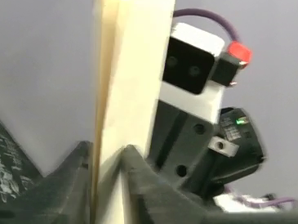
How far away does the spot at pixel 69,35 sit from the point where this was shot? In meters, please. Use a full sentence. From the look of it, the spot at pixel 69,35 is 0.816 meters from the camera.
How far away does the spot at pixel 284,146 sit from the point where this was shot? In meters, please. Use a full sentence. From the look of it, the spot at pixel 284,146 is 0.819 meters from the camera.
How far away does the spot at pixel 208,63 sit from the point where this was shot? In meters, please. Use a full sentence. From the look of it, the spot at pixel 208,63 is 0.256 meters from the camera.
How far away does the spot at pixel 35,91 sit from the point where this was shot? In meters, please. Use a full sentence. From the look of it, the spot at pixel 35,91 is 0.861 meters from the camera.
How far away does the spot at pixel 206,70 sit from the point where this was shot? In meters, please. Use a full sentence. From the look of it, the spot at pixel 206,70 is 0.259 meters from the camera.
